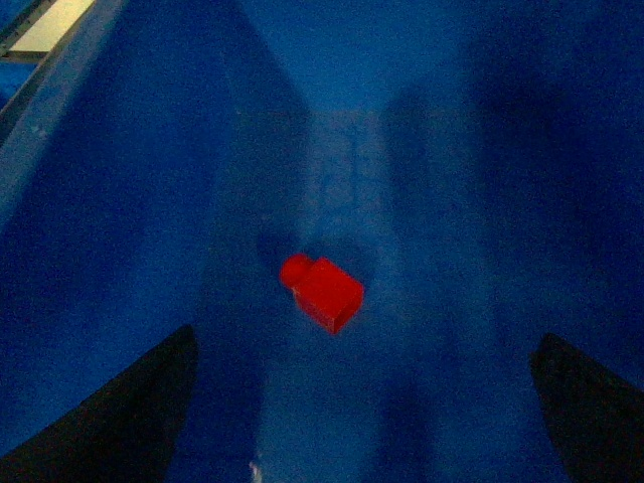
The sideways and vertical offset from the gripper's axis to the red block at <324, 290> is 1.5 cm left and 8.6 cm down.
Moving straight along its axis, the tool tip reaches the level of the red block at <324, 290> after 14.1 cm.
